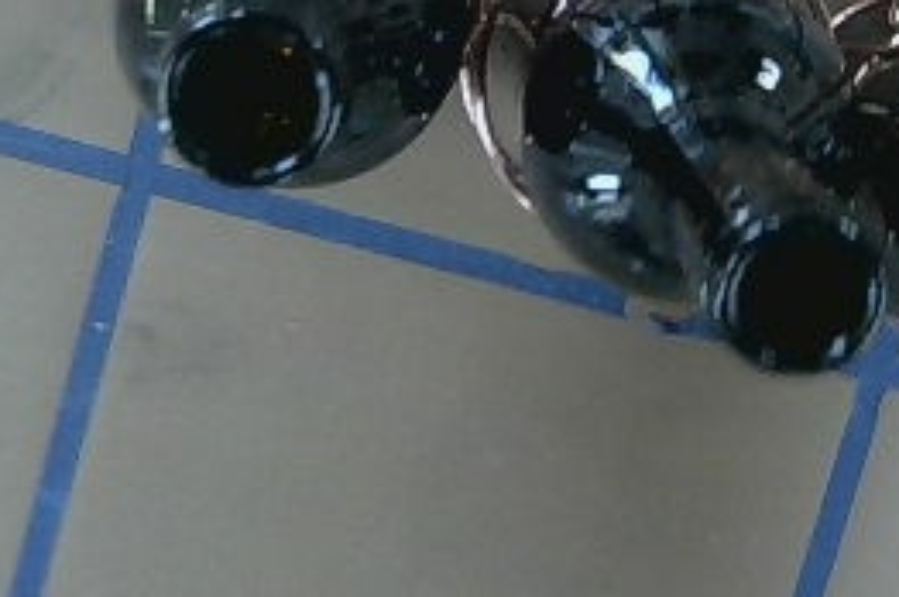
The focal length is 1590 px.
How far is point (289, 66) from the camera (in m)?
0.23
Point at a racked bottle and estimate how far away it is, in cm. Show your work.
Location: (674, 77)
Endpoints: (639, 292), (797, 11)
Apparent size = sqrt((797 - 639)^2 + (292 - 11)^2) = 322 px
Actual size ≈ 6.7 cm
Distance from the camera = focal length * actual size / apparent size = 1590 * 6.7 / 322 = 33.1 cm
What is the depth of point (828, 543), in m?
0.51
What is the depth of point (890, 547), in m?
0.51
